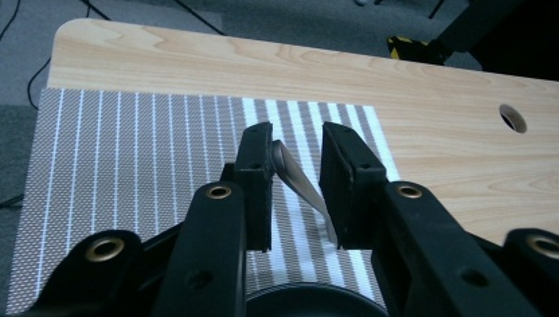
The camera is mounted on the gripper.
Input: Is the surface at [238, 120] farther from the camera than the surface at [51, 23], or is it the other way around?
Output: The surface at [51, 23].
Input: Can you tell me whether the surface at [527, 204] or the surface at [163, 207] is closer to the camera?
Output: The surface at [163, 207].
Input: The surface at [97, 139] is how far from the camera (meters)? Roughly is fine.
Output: Around 0.21 metres.
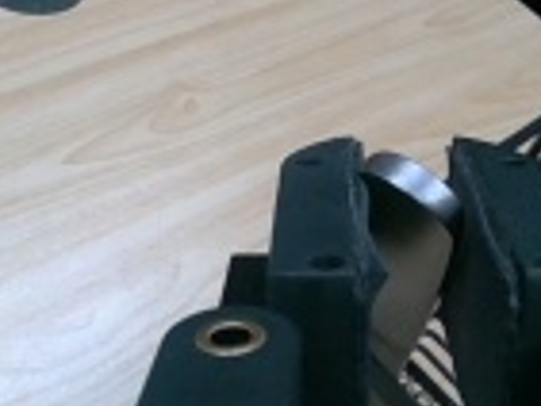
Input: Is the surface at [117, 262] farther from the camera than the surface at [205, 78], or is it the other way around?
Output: The surface at [205, 78].
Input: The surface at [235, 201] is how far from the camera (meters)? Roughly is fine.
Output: Around 0.33 metres.
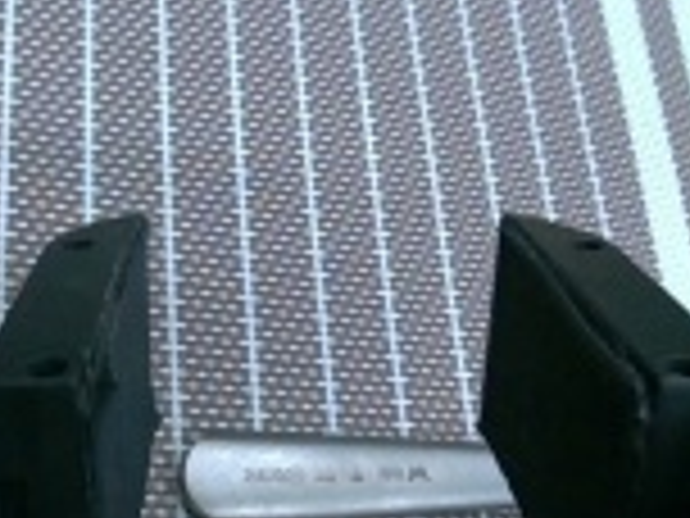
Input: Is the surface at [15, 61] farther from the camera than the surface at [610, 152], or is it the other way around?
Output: The surface at [610, 152].
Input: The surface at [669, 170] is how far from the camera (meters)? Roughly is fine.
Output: Around 0.22 metres.
